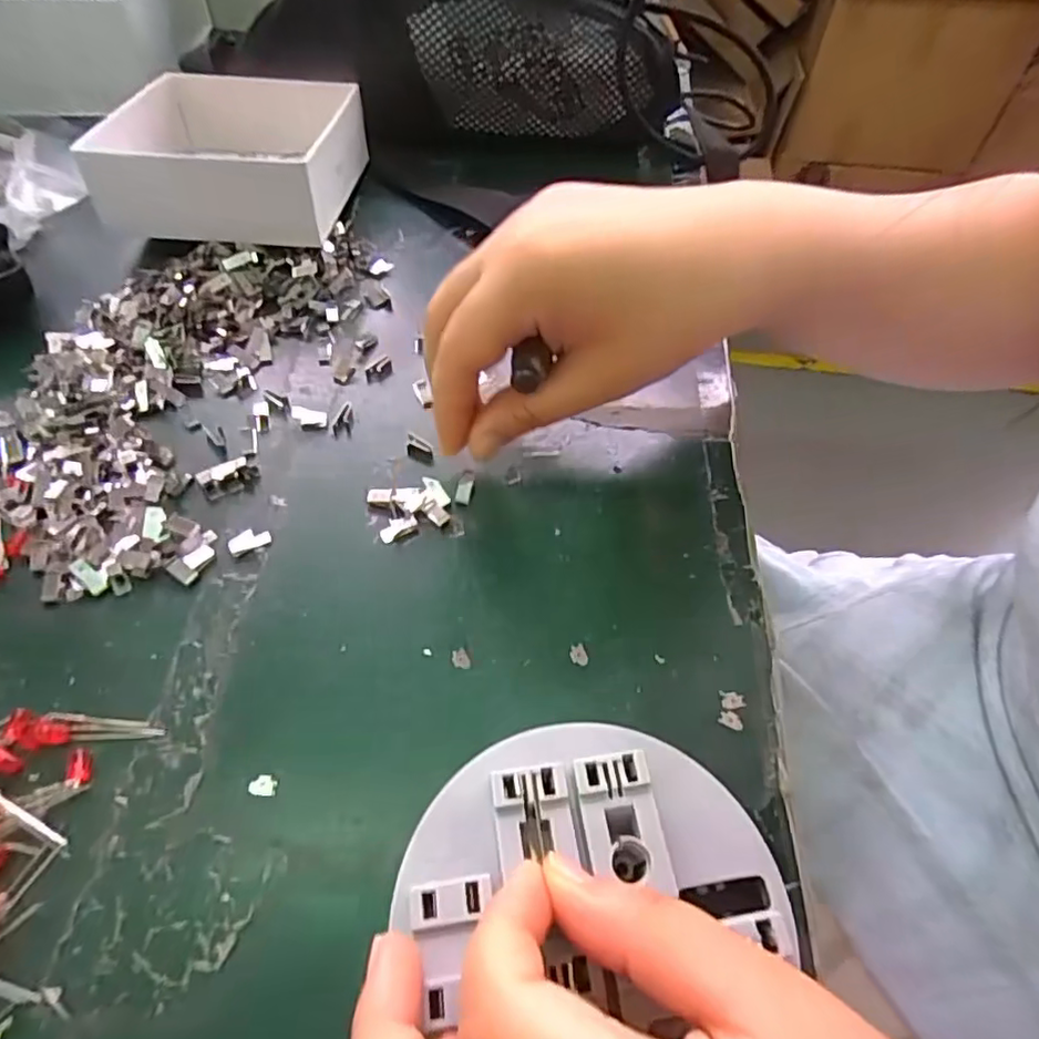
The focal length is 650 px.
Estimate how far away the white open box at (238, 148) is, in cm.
35.6
